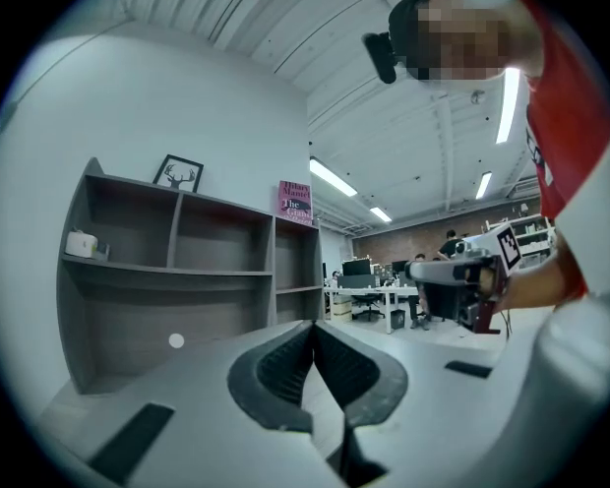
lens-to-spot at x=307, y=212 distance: 2.4 ft
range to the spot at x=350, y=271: 9.1 ft
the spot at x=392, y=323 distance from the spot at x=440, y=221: 13.3 ft
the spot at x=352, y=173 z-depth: 8.7 ft
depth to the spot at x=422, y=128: 4.8 ft
